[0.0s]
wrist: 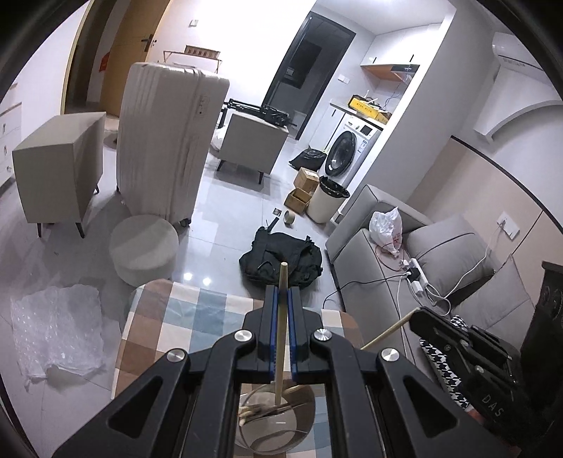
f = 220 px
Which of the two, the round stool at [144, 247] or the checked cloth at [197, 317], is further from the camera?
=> The round stool.
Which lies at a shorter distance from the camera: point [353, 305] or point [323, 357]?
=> Point [323, 357].
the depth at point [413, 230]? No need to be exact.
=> 109 centimetres.
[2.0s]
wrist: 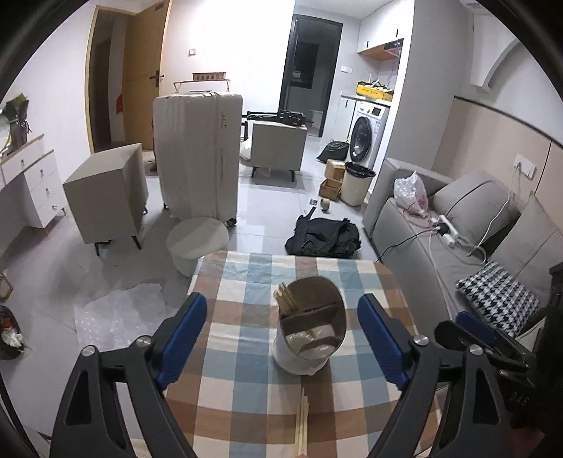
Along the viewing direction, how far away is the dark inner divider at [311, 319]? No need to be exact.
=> 34 centimetres.
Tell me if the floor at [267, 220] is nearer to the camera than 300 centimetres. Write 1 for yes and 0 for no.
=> 1
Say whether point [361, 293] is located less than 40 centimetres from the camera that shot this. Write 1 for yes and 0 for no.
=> 0
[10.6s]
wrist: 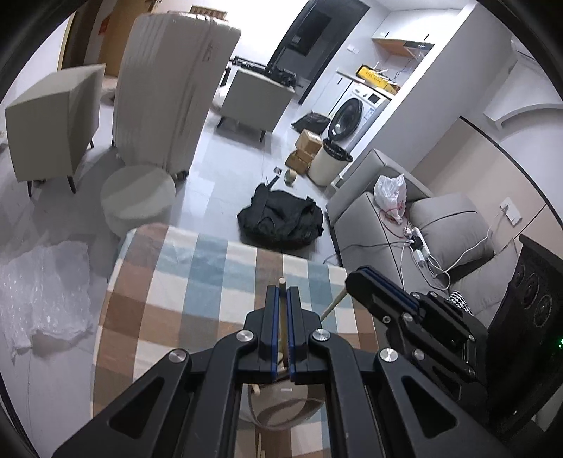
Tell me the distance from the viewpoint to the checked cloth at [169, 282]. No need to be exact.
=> 33 centimetres.
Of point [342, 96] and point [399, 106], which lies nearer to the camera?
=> Point [399, 106].
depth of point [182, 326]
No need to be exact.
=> 30 centimetres.
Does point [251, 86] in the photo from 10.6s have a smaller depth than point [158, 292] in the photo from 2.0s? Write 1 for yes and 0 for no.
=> 0
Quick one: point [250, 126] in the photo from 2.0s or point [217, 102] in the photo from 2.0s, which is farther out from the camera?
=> Point [250, 126] in the photo from 2.0s.
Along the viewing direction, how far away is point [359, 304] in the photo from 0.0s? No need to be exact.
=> 91 centimetres.
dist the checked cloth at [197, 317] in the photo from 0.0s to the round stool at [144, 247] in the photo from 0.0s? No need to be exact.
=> 40 centimetres.
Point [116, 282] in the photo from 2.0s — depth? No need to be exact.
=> 80 centimetres.
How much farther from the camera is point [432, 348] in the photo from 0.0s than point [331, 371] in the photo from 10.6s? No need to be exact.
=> 46 centimetres.
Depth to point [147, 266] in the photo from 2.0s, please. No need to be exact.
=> 91 centimetres.
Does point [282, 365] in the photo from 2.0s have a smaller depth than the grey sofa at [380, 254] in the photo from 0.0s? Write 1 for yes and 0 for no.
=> 1
